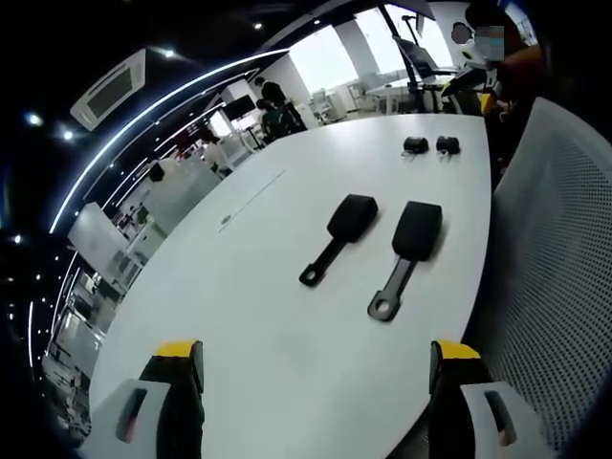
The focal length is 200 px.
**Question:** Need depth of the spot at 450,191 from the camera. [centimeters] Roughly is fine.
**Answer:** The depth is 25 cm.

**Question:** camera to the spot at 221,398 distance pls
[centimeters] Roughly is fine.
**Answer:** The camera is 18 cm from the spot at 221,398.

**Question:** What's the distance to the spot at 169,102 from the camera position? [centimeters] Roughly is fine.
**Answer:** Roughly 303 cm.

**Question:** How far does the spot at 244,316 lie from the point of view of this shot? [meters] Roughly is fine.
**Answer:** It's about 0.26 m away.

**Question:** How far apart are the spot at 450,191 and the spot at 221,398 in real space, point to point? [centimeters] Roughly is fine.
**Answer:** Just about 43 cm.

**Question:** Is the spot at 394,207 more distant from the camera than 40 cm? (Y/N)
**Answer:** N

